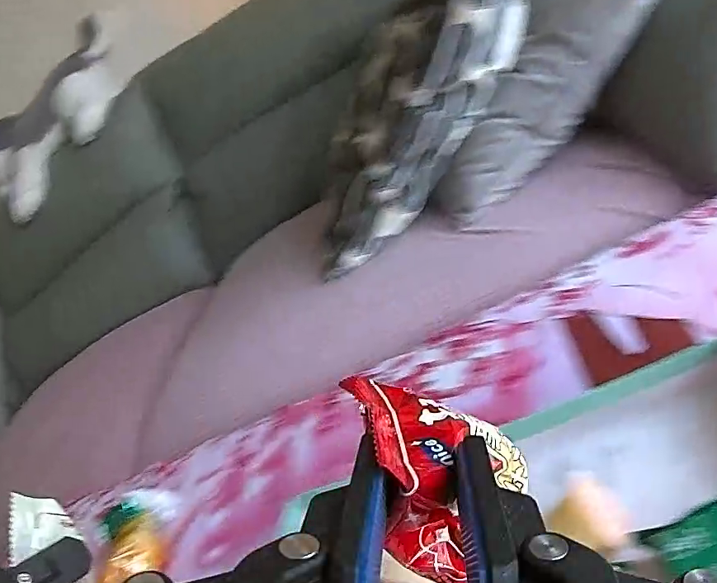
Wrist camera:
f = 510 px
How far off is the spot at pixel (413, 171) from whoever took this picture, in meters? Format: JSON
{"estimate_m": 0.520}
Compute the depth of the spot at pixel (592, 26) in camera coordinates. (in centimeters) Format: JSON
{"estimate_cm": 43.8}
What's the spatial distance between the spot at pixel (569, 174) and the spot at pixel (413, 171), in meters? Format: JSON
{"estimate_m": 0.168}
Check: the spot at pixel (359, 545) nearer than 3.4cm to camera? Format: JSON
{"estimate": false}
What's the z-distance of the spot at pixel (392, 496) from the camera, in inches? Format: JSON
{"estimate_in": 4.1}
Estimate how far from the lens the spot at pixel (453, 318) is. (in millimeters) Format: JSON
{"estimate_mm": 436}
